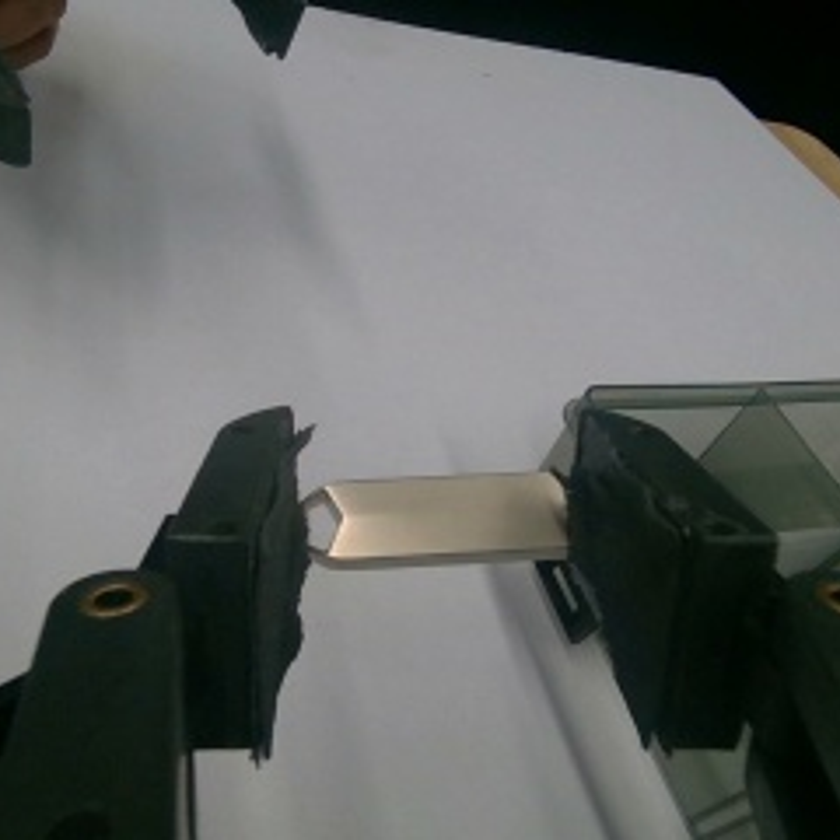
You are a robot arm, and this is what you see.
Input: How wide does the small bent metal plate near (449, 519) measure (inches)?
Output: 0.4 inches
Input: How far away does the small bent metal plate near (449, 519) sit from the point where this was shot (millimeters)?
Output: 90 millimeters
